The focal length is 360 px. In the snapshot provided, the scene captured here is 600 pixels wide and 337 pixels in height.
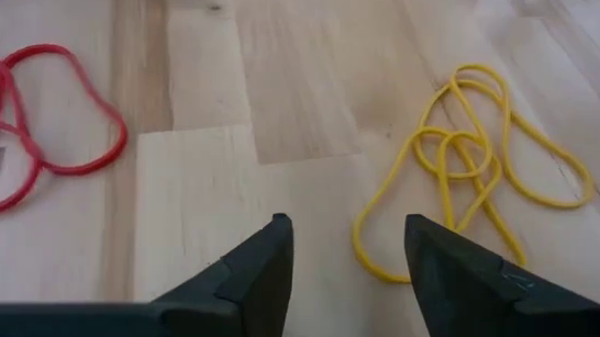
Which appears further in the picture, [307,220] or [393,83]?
[393,83]

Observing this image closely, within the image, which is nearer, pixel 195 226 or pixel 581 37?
pixel 195 226

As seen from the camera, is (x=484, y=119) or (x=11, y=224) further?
(x=484, y=119)

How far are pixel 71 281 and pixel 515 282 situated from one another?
119 millimetres

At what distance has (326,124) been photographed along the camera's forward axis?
0.149m

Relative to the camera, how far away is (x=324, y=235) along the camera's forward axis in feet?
0.410

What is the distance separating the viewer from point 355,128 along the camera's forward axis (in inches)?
5.88

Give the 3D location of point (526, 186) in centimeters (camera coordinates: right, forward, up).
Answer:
(9.5, 14.3, -0.7)

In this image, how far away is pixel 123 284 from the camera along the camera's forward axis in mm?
112

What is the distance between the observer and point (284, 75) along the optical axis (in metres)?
0.161

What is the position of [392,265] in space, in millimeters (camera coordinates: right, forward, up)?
(32, 121, -33)

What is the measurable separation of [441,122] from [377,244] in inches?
2.63

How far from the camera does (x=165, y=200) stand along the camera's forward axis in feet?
0.415

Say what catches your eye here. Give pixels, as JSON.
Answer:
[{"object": "red band", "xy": [30, 121]}]

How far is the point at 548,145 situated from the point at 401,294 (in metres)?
0.101

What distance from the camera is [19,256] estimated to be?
0.372 ft

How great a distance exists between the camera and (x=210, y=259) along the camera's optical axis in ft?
0.386

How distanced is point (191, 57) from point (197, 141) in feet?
0.150
